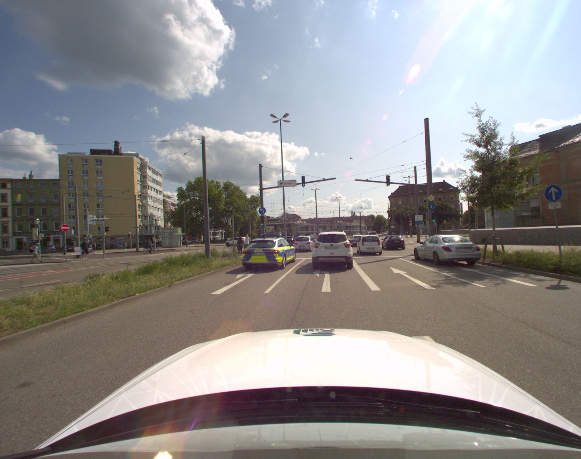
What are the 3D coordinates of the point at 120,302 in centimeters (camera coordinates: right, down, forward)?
(-373, 160, 592)

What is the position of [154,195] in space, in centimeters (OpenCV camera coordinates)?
(-3867, -961, 7660)

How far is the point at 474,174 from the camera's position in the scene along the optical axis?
1248 centimetres

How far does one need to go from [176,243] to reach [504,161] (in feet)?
188

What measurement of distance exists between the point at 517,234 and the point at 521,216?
10.1m

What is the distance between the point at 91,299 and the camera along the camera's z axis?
6.40 meters

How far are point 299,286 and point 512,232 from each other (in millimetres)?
22695

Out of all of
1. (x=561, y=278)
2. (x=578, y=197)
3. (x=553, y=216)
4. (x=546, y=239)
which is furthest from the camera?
(x=553, y=216)

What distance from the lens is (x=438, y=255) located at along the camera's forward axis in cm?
1142

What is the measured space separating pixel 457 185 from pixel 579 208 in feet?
96.7

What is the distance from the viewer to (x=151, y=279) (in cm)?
934

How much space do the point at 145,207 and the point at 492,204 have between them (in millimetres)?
76752

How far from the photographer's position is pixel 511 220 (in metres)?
27.0

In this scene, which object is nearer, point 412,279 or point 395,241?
point 412,279

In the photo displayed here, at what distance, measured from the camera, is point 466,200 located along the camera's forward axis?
40.9ft

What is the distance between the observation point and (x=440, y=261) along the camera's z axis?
1129cm

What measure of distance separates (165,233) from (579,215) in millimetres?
67330

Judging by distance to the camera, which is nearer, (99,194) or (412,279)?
(412,279)

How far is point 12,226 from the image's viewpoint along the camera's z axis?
63292 millimetres

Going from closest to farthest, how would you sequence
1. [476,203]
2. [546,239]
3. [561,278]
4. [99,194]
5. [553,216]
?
[561,278], [476,203], [546,239], [553,216], [99,194]

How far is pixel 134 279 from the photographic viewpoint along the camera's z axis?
906 cm

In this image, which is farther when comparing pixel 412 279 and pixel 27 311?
pixel 412 279

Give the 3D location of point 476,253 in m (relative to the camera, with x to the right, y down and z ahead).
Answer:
(7.98, 0.99, 10.20)
